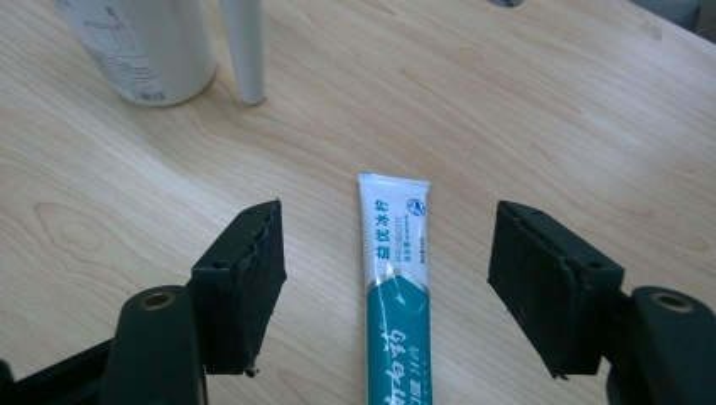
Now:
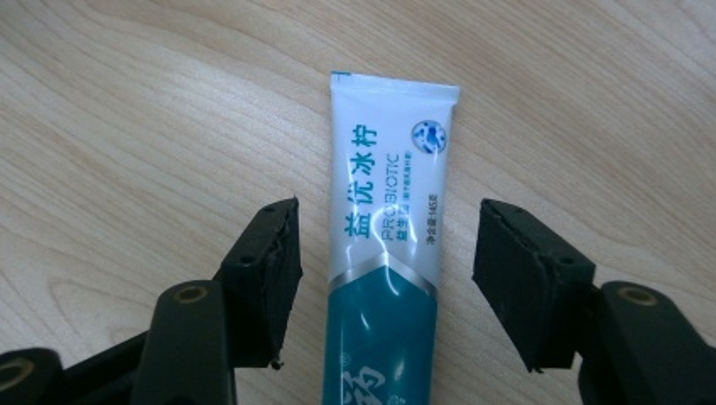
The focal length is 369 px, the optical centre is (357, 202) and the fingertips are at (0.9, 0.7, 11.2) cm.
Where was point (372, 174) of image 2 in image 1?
[388, 226]
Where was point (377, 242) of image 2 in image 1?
[393, 262]
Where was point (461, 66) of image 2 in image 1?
[428, 172]
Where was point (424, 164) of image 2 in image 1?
[415, 221]
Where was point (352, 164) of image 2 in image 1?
[376, 220]
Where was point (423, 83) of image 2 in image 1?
[409, 179]
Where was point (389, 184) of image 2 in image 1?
[397, 231]
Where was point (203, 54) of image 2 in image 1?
[278, 160]
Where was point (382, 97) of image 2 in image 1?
[388, 186]
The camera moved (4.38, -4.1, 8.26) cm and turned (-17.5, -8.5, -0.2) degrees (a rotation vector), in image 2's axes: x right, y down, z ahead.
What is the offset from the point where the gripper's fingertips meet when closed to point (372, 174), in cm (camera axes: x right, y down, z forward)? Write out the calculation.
Match in image 1: (388, 226)
Lens distortion: small
Corrected for the turn = (388, 226) rotated by (17.5, 8.5, 0.2) degrees = (446, 111)
Shift in x = 446 - 372 = 74 px
Pixels from centre = 446 - 357 = 89 px
Depth = (focal length * move right - pixels from centre * move ahead) / shift = (369 * 4.38 - 89 * 8.26) / 74 = (1616.22 - 735.14) / 74 = 881.08 / 74 = 11.9 cm
Right of the camera = (x - centre x) * depth / focal length = (372 - 357) * 11.9 / 369 = 0.5 cm
Down from the camera = (y - centre y) * depth / focal length = (174 - 202) * 11.9 / 369 = -0.9 cm
Offset = (right, down, depth) - fingertips = (0.5, -0.9, 11.9) - (0.9, 0.7, 11.2) = (-0.4, -1.6, 0.7) cm
Would closing now pinch that exact spot? maybe
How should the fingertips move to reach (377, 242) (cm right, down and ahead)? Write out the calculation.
Match in image 1: (393, 262)
Lens distortion: small
Corrected for the turn = (393, 262) rotated by (17.5, 8.5, 0.2) degrees = (450, 148)
Shift in y = 148 - 242 = -94 px
Pixels from centre = 148 - 202 = -54 px
Depth = (focal length * move down - pixels from centre * move ahead) / shift = (369 * (-4.1) - (-54) * 8.26) / (-94) = (-1512.9 - (-446.04)) / (-94) = -1066.86 / (-94) = 11.3 cm
Right of the camera = (x - centre x) * depth / focal length = (377 - 357) * 11.3 / 369 = 0.6 cm
Down from the camera = (y - centre y) * depth / focal length = (242 - 202) * 11.3 / 369 = 1.2 cm
Offset = (right, down, depth) - fingertips = (0.6, 1.2, 11.3) - (0.9, 0.7, 11.2) = (-0.3, 0.5, 0.1) cm
Would closing now pinch that exact spot? yes
